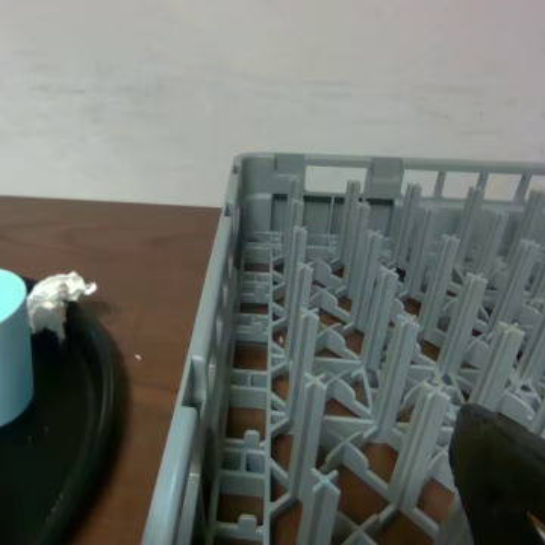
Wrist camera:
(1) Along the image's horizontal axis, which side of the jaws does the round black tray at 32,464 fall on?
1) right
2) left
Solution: 2
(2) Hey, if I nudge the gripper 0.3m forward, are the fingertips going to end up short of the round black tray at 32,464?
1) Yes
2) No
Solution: 2
